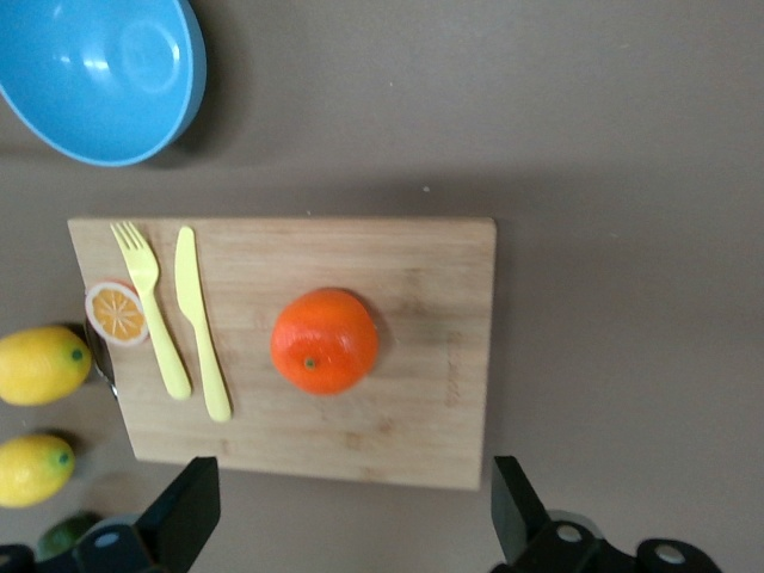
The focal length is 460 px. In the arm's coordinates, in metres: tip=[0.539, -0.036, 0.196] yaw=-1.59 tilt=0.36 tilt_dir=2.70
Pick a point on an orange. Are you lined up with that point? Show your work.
Orange: pixel (325, 340)
Spot straight below the gripper: (411, 271)
Error right in the image: about -0.050 m
Error up in the image: about -0.029 m
Image right, in the arm's axes = (cos(yaw), sin(yaw)) = (cos(-1.59), sin(-1.59)) = (-0.019, -1.000)
Image up, in the arm's axes = (-sin(yaw), cos(yaw)) = (1.000, -0.019)
Move = error right * image right + error up * image up = -0.050 * (-0.019, -1.000) + (-0.029) * (1.000, -0.019) = (-0.028, 0.051) m
Target = tip + move = (0.539, -0.036) + (-0.028, 0.051) = (0.511, 0.015) m
Distance to move = sqrt((-0.028)^2 + 0.051^2) = 0.058 m
Lined up (within 0.02 m)? 0.058 >= 0.02, so no
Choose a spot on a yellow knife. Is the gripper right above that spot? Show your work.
Yellow knife: pixel (186, 263)
Spot straight below the gripper: (411, 271)
Error right in the image: about -0.174 m
Error up in the image: about 0.002 m
Image right, in the arm's axes = (cos(yaw), sin(yaw)) = (cos(-1.59), sin(-1.59)) = (-0.019, -1.000)
Image up, in the arm's axes = (-sin(yaw), cos(yaw)) = (1.000, -0.019)
Move = error right * image right + error up * image up = -0.174 * (-0.019, -1.000) + 0.002 * (1.000, -0.019) = (0.005, 0.174) m
Target = tip + move = (0.539, -0.036) + (0.005, 0.174) = (0.544, 0.138) m
Distance to move = sqrt(0.005^2 + 0.174^2) = 0.174 m
Lined up (within 0.02 m)? 0.174 >= 0.02, so no
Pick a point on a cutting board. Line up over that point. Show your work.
Cutting board: pixel (407, 426)
Spot straight below the gripper: (411, 271)
Error right in the image: about -0.001 m
Error up in the image: about -0.139 m
Image right, in the arm's axes = (cos(yaw), sin(yaw)) = (cos(-1.59), sin(-1.59)) = (-0.019, -1.000)
Image up, in the arm's axes = (-sin(yaw), cos(yaw)) = (1.000, -0.019)
Move = error right * image right + error up * image up = -0.001 * (-0.019, -1.000) + (-0.139) * (1.000, -0.019) = (-0.139, 0.004) m
Target = tip + move = (0.539, -0.036) + (-0.139, 0.004) = (0.400, -0.032) m
Distance to move = sqrt((-0.139)^2 + 0.004^2) = 0.139 m
Lined up already (within 0.02 m)? 0.139 >= 0.02, so no
